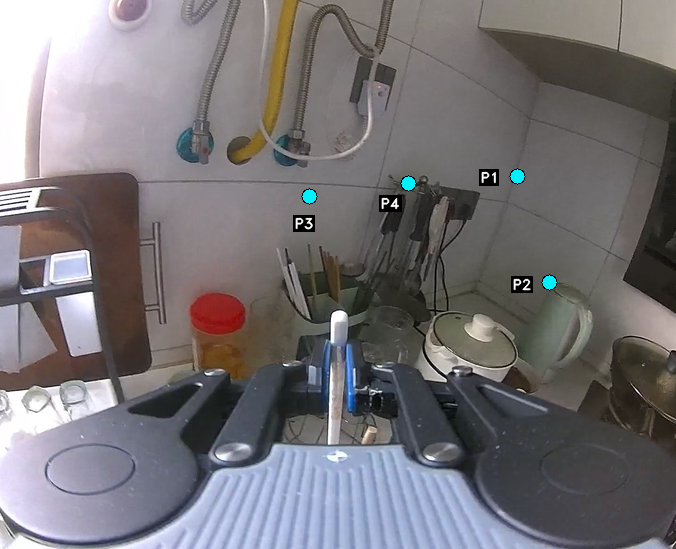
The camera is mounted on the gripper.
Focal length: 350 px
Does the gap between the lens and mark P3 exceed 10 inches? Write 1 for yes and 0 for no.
1
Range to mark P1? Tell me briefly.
The camera is 42.1 inches from mark P1.
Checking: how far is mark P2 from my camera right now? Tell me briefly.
Mark P2 sits about 40.4 inches away.
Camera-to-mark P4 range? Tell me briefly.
That's 27.8 inches.
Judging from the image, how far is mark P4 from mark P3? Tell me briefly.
Best guess: 8.5 inches.
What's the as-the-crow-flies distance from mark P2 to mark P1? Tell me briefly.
Just about 14.9 inches.
